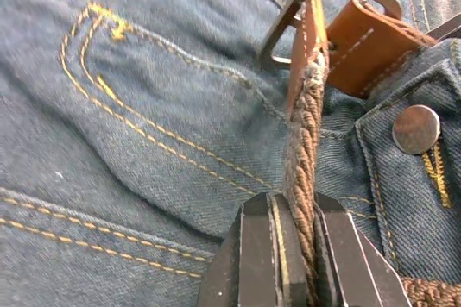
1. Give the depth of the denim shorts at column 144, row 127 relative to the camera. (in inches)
4.6
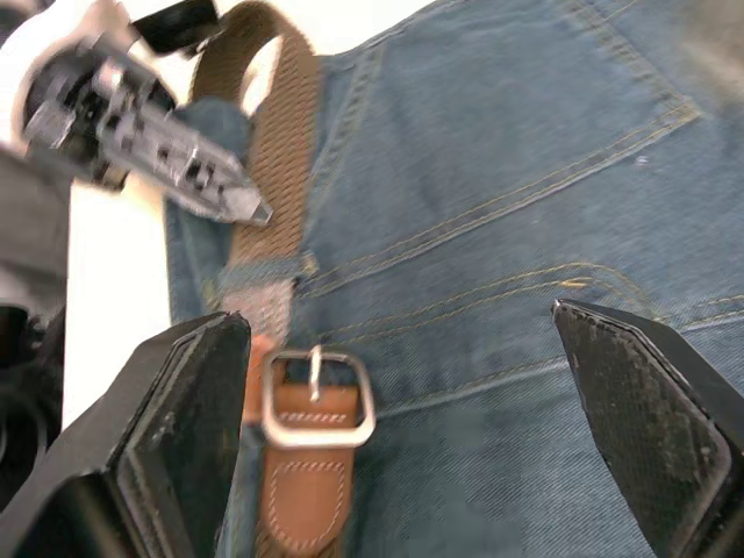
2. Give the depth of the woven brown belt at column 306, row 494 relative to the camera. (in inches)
6.6
